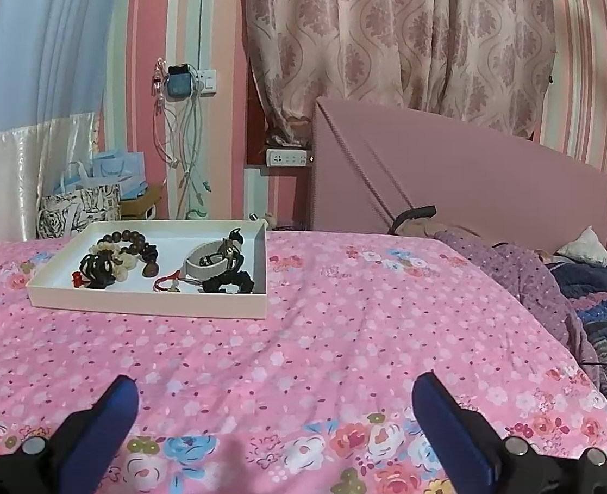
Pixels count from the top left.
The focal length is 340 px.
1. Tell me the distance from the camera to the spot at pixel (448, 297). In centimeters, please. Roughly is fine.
46 cm
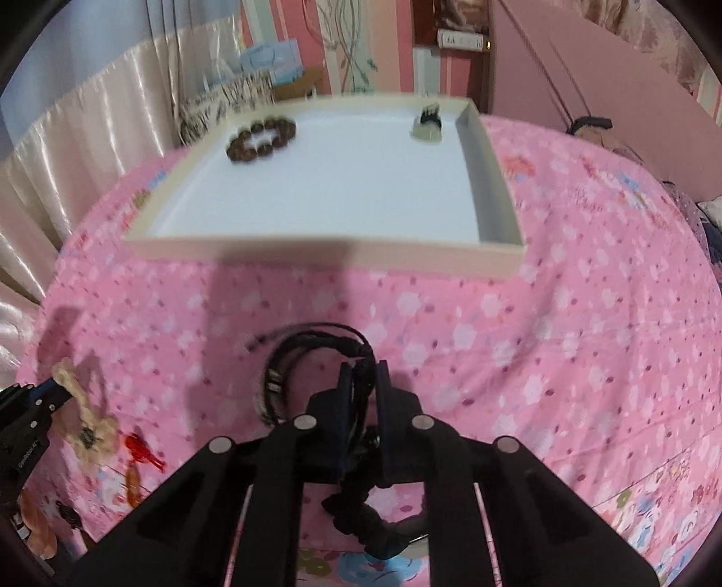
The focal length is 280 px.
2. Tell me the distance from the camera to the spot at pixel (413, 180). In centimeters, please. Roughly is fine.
22 cm
